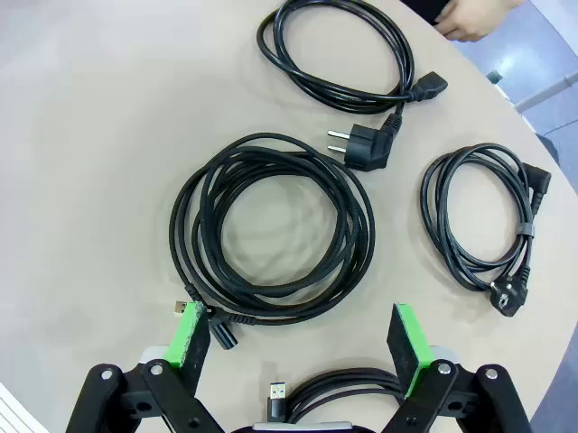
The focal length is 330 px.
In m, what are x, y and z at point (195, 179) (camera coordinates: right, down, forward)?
(-0.073, -0.034, 0.244)

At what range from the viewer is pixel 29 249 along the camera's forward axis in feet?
0.71

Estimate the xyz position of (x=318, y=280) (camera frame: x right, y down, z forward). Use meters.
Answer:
(0.020, 0.041, 0.235)

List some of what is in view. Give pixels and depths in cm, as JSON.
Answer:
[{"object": "largest coil", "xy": [357, 225], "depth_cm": 24.9}]

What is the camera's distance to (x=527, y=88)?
150.6 centimetres

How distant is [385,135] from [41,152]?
29.9cm

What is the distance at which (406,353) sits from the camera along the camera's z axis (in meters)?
0.11

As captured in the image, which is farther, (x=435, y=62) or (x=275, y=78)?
(x=435, y=62)

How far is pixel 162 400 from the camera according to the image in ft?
0.26

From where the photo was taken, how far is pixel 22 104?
8.89 inches

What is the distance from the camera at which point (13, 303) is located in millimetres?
208

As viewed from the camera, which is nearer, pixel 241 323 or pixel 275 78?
pixel 241 323

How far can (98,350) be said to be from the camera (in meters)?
0.22

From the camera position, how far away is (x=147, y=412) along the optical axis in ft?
0.29

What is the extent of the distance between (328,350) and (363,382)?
40mm

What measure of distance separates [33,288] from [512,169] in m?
0.48

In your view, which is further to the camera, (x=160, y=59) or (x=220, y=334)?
(x=160, y=59)

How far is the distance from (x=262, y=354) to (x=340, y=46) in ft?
0.96
